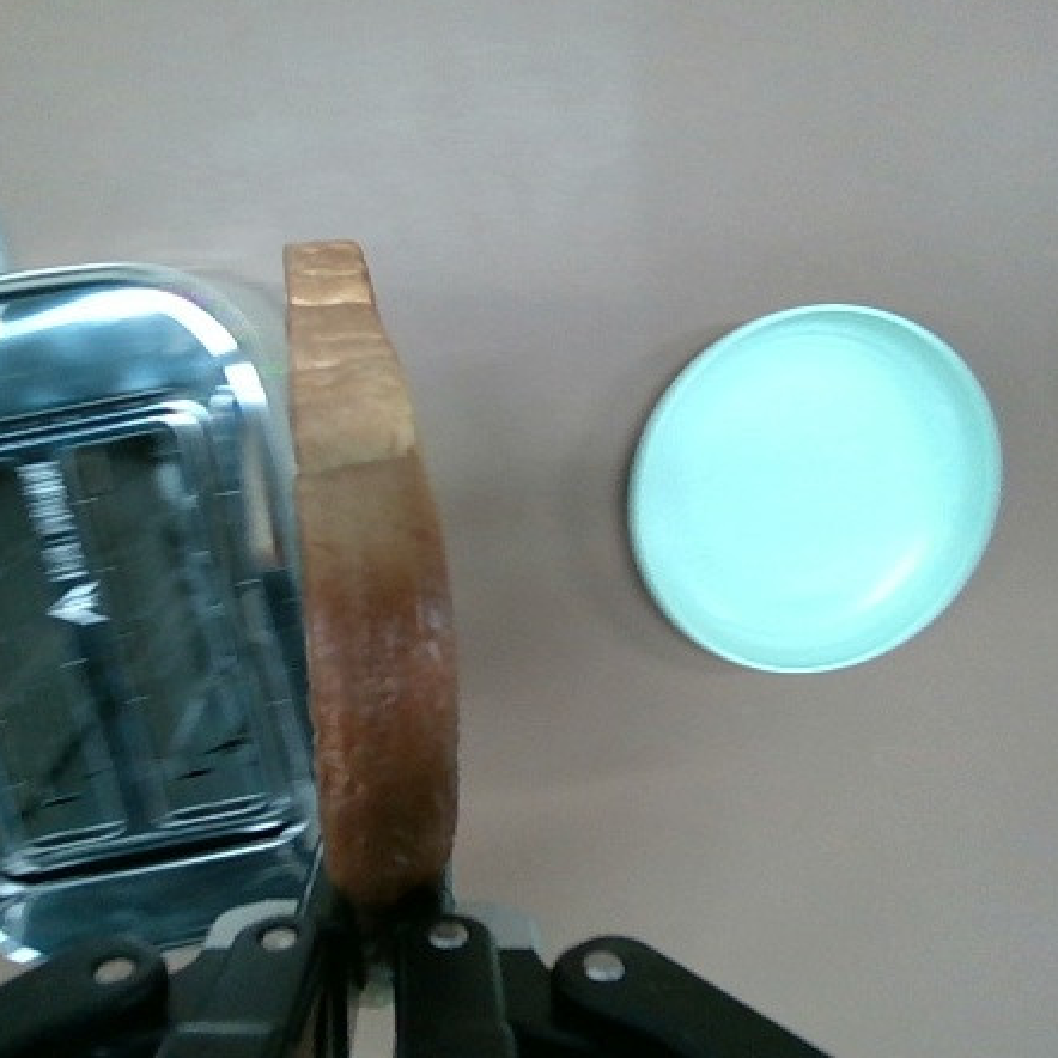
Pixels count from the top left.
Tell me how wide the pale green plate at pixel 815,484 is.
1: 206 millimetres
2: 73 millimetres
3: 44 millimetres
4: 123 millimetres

1

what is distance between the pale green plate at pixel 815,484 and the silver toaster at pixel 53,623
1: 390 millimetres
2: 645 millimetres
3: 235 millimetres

1

